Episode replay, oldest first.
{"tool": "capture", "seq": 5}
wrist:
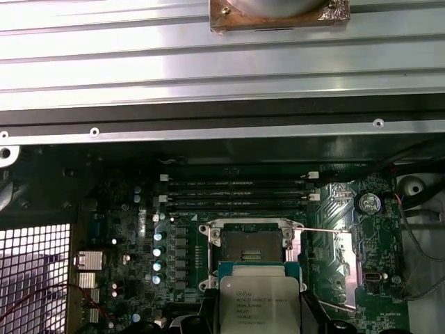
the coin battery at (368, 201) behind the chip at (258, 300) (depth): 5 inches
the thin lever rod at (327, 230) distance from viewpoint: 10 inches
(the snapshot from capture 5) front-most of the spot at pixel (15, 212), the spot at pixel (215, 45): The spot at pixel (15, 212)
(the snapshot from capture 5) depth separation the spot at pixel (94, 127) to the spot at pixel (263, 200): 5 inches
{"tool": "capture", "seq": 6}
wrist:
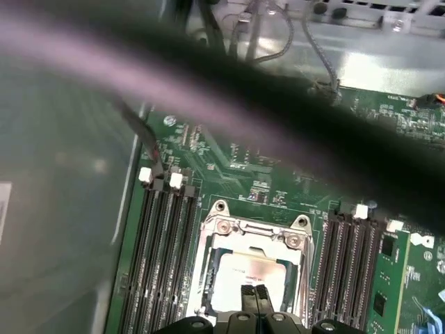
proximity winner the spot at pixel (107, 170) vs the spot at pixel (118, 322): The spot at pixel (107, 170)
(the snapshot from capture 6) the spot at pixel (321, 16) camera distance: 8 inches
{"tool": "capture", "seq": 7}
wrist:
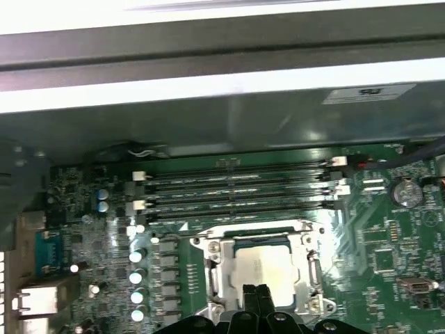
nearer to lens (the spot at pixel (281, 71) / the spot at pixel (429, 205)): The spot at pixel (281, 71)
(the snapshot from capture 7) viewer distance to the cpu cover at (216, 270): 8 inches
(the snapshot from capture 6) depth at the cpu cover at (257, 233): 7 inches
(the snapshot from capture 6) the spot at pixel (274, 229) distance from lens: 7 inches
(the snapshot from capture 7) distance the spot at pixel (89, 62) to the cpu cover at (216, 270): 7 inches
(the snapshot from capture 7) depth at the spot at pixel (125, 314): 8 inches
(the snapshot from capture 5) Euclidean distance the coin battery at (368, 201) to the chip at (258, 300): 7 inches
